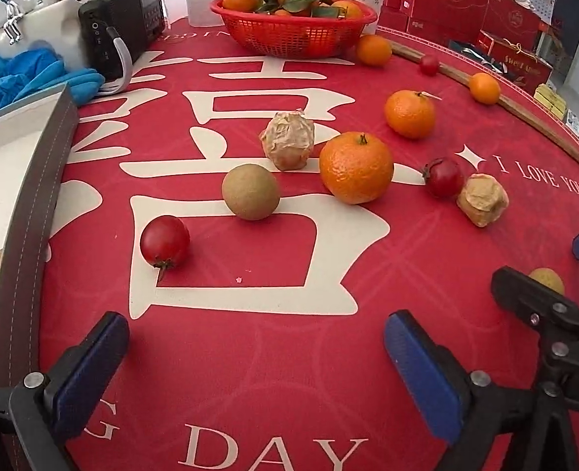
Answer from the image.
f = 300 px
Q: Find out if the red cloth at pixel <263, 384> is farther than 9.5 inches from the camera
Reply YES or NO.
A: NO
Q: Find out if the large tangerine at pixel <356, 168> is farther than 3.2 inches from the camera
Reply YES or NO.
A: YES
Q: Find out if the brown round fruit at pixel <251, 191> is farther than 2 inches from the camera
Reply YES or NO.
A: YES
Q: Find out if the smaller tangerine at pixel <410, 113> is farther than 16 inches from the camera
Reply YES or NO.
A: NO
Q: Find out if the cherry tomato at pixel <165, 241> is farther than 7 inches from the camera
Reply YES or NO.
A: NO
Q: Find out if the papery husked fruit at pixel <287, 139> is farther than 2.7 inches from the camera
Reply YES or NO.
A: YES
